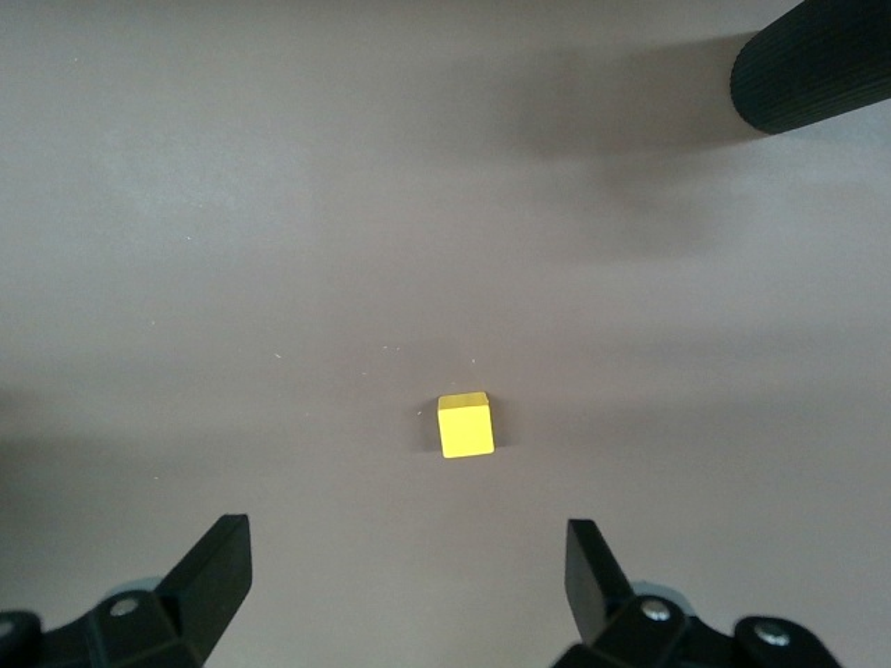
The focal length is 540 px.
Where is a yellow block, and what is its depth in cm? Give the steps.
Pixel: (465, 418)
Endpoints: (461, 393), (469, 456)
Apparent size = √((469 - 461)² + (456 - 393)²) = 64 px
Actual size ≈ 6.2 cm
Distance from the camera = focal length × actual size / apparent size = 540 × 6.2 / 64 = 52.3 cm
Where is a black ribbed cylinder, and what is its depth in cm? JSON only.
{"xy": [817, 63], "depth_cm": 38.2}
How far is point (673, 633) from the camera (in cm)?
9.8
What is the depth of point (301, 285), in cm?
54.1
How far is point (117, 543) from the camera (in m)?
0.595
